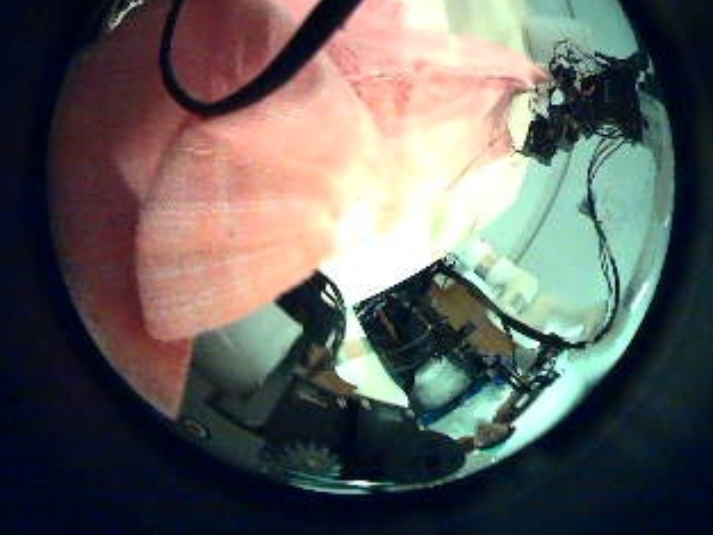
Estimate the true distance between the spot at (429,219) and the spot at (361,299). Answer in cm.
24.1 centimetres
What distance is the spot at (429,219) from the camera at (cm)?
30.5 centimetres
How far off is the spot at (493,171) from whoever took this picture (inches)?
11.8 inches
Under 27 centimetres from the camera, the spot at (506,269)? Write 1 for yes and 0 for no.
0
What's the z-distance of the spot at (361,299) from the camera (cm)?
43.7 centimetres
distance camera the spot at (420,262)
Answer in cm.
43.0 centimetres
